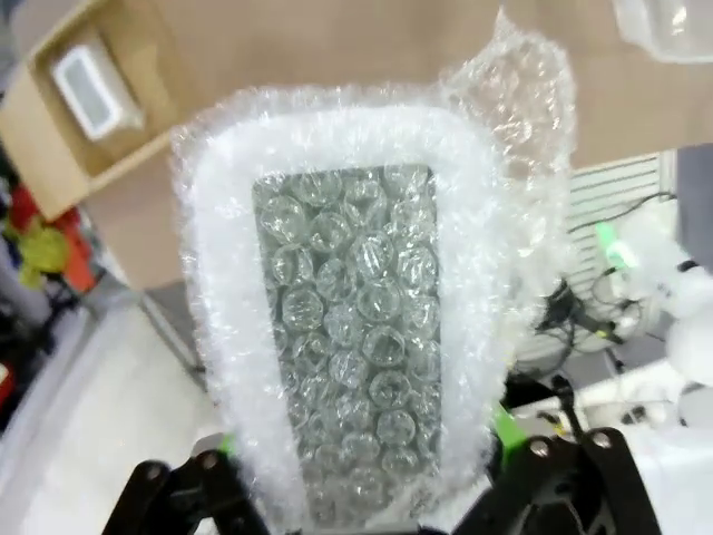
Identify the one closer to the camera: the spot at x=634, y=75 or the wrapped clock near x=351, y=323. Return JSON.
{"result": "wrapped clock near x=351, y=323"}

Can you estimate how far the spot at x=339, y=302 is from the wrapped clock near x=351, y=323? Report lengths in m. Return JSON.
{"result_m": 0.005}

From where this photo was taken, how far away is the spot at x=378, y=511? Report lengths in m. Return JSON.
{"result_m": 0.101}

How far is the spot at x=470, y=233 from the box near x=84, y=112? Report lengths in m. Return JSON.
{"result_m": 0.592}

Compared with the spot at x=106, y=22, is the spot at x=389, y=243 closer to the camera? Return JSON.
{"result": true}

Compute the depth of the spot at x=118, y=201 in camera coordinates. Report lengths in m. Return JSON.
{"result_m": 0.590}

